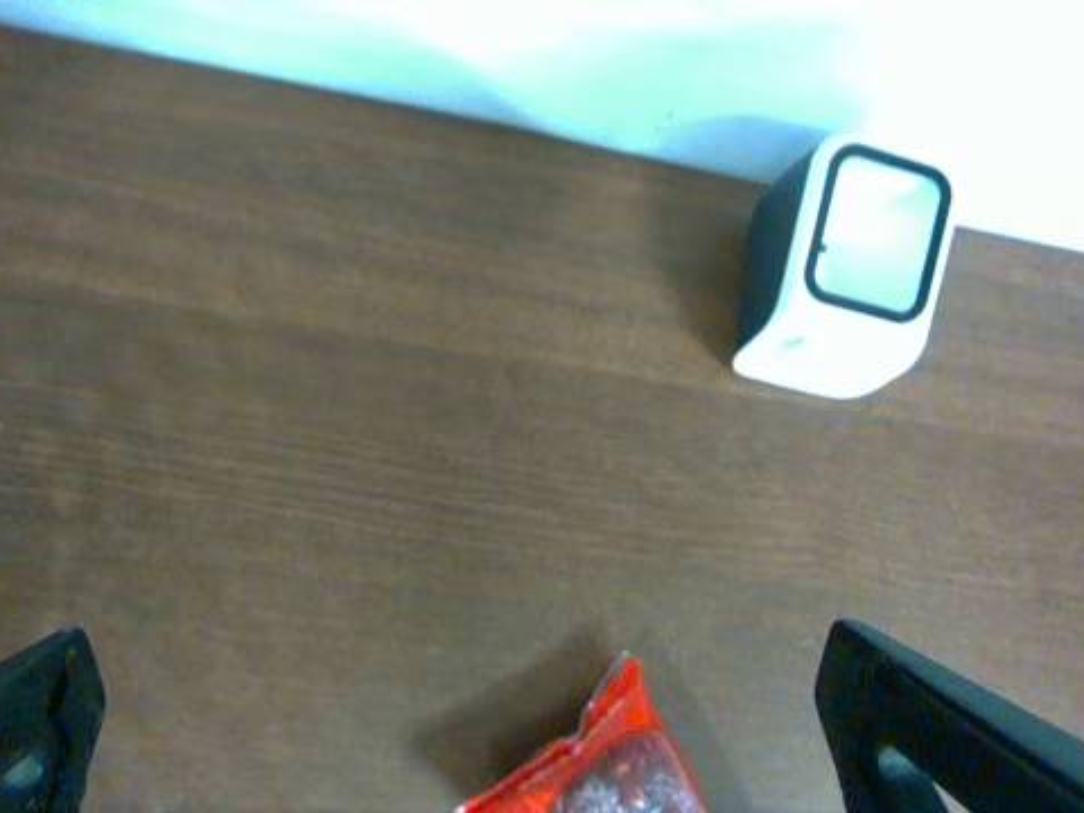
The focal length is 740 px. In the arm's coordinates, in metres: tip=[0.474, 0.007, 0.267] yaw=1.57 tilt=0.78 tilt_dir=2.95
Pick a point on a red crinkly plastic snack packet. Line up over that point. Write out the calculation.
Red crinkly plastic snack packet: at (610, 768)
Where the gripper would land: (354, 643)
Error right in the picture ≈ 0.116 m
Error up in the picture ≈ -0.054 m
Picture right, in the arm's axes = (cos(yaw), sin(yaw)) = (cos(1.57), sin(1.57)) = (0.001, 1.000)
Picture up, in the arm's axes = (-sin(yaw), cos(yaw)) = (-1.000, 0.001)
Move = error right × picture right + error up × picture up = 0.116 × (0.001, 1.000) + (-0.054) × (-1.000, 0.001) = (0.054, 0.116) m
New position = tip + move = (0.474, 0.007) + (0.054, 0.116) = (0.528, 0.123) m
Distance to move = √(0.054² + 0.116²) = 0.128 m
Lined up to begin with (within 0.02 m)? 0.128 ≥ 0.02, so no
